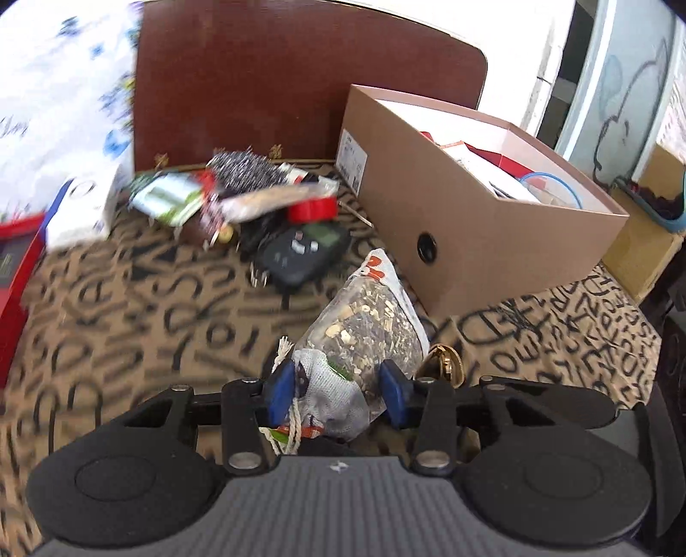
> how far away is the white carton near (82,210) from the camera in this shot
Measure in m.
0.228 m
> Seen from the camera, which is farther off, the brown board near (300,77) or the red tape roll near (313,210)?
the brown board
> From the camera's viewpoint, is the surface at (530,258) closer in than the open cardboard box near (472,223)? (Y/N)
N
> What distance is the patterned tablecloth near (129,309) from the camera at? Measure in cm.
20.8 cm
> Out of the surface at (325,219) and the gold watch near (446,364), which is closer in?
the gold watch near (446,364)
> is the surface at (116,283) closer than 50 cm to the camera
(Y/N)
Y
